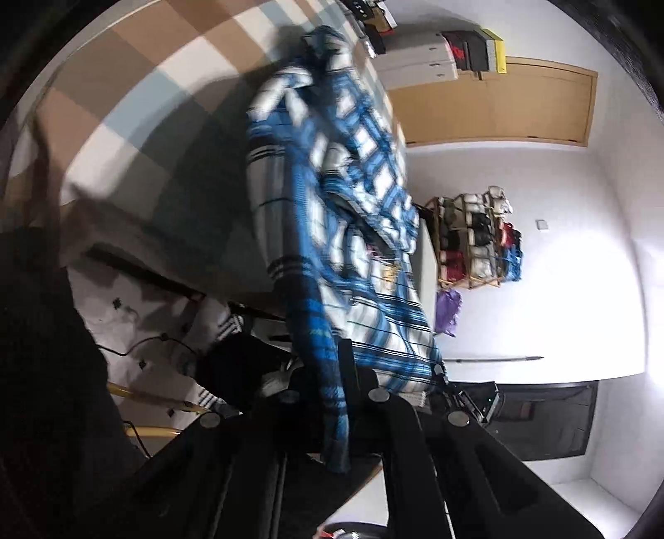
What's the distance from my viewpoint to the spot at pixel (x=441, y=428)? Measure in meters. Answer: 0.067 m
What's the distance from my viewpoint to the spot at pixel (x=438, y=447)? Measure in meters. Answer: 0.063 m
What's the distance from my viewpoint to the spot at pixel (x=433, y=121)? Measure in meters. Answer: 1.949 m
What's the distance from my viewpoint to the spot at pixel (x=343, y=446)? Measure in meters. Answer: 0.069 m
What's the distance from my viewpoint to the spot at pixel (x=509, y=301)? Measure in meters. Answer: 1.381 m
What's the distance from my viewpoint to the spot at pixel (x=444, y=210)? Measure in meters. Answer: 1.559 m
